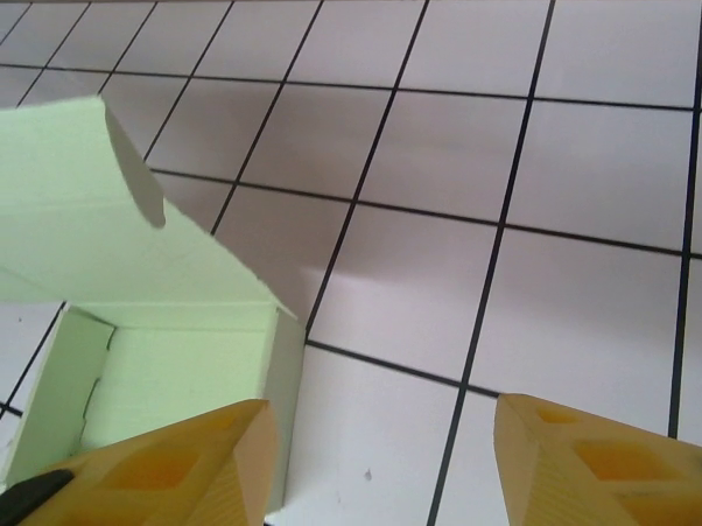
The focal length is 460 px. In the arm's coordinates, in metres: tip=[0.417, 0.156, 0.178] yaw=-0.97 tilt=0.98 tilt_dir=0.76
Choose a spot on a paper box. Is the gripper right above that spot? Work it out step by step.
Paper box: pixel (172, 334)
Spot straight below the gripper: (456, 468)
Gap right in the picture ≈ -0.182 m
Gap up in the picture ≈ 0.086 m
Picture right, in the arm's axes = (cos(yaw), sin(yaw)) = (cos(-0.97), sin(-0.97)) = (0.565, -0.825)
Picture up, in the arm's axes = (-sin(yaw), cos(yaw)) = (0.825, 0.565)
Move = gap right · picture right + gap up · picture up = -0.182 · (0.565, -0.825) + 0.086 · (0.825, 0.565) = (-0.032, 0.199) m
Goal = tip + move = (0.417, 0.156) + (-0.032, 0.199) = (0.385, 0.355) m
Length of the move = √((-0.032)² + 0.199²) = 0.202 m
Lined up (within 0.02 m)? 0.202 ≥ 0.02, so no
